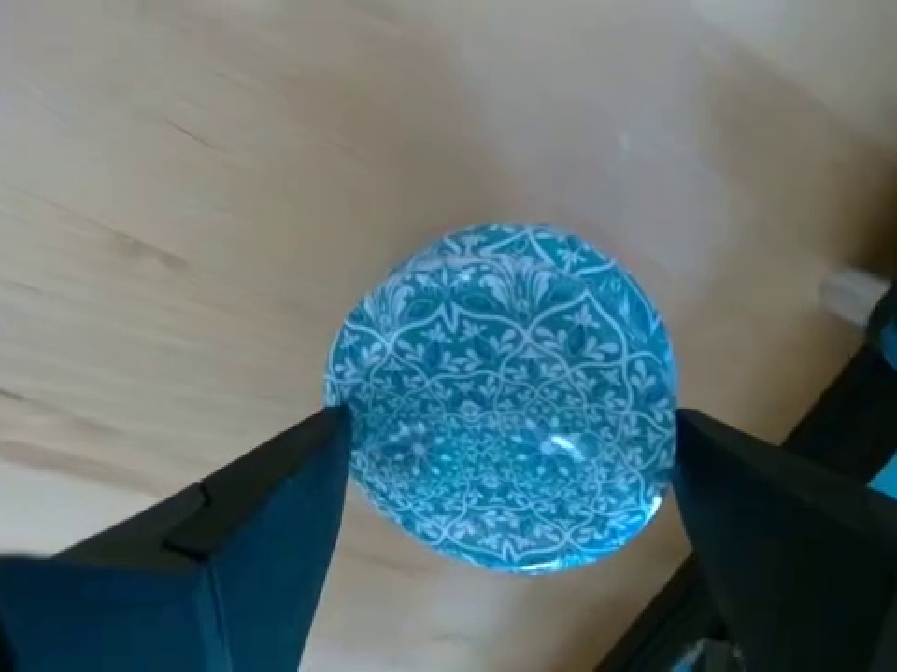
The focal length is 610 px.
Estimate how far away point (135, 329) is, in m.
0.13
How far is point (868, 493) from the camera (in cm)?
7.5
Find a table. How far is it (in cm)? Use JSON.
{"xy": [90, 206], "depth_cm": 12.2}
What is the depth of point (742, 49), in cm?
12.3
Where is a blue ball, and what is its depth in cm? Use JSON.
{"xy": [501, 396], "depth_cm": 9.6}
